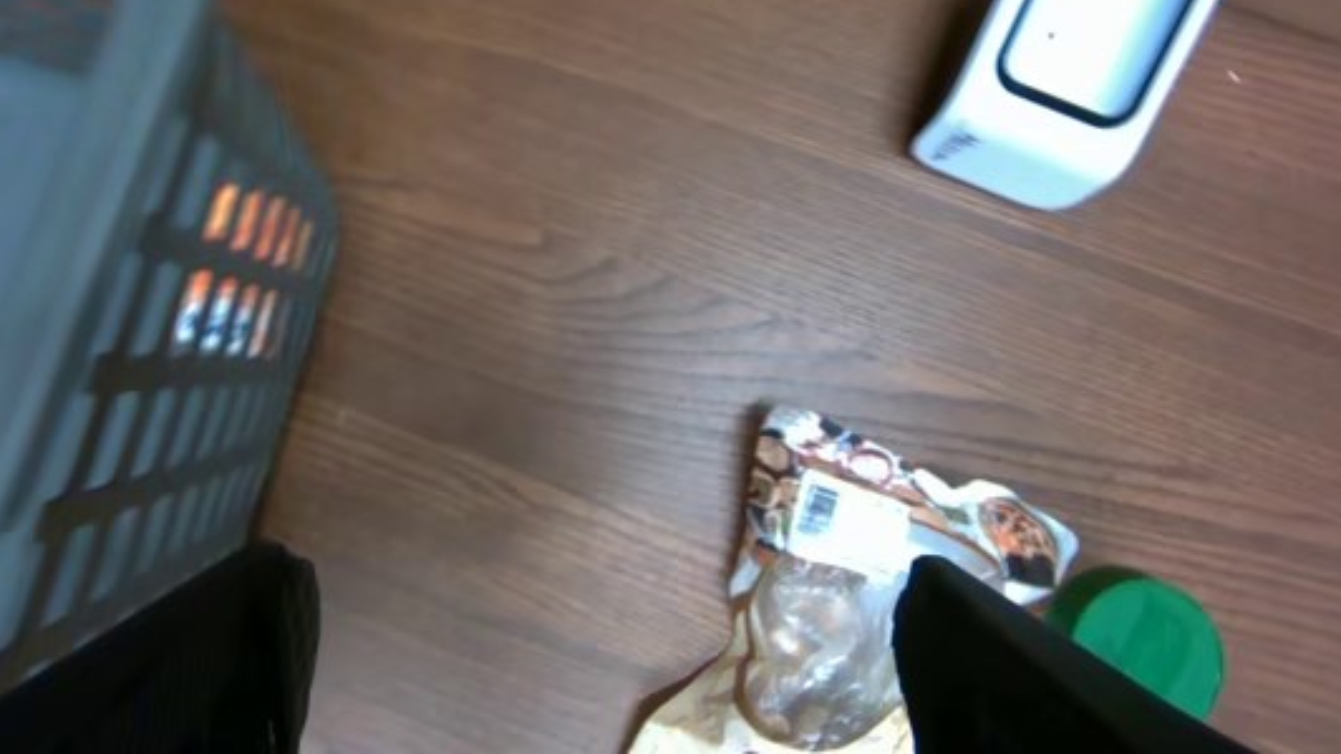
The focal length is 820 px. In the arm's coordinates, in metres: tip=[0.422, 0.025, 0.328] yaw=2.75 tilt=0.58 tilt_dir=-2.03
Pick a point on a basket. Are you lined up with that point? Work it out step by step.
Basket: at (69, 233)
Spot straight below the gripper: (567, 444)
Error right in the image ≈ -0.096 m
Error up in the image ≈ 0.051 m
Image right, in the arm's axes = (cos(yaw), sin(yaw)) = (cos(2.75), sin(2.75)) = (-0.924, 0.382)
Image up, in the arm's axes = (-sin(yaw), cos(yaw)) = (-0.382, -0.924)
Move = error right × image right + error up × image up = -0.096 × (-0.924, 0.382) + 0.051 × (-0.382, -0.924) = (0.069, -0.084) m
Target = tip + move = (0.422, 0.025) + (0.069, -0.084) = (0.491, -0.059) m
Distance to move = √(0.069² + (-0.084)²) = 0.109 m
Lined up (within 0.02 m)? 0.109 ≥ 0.02, so no
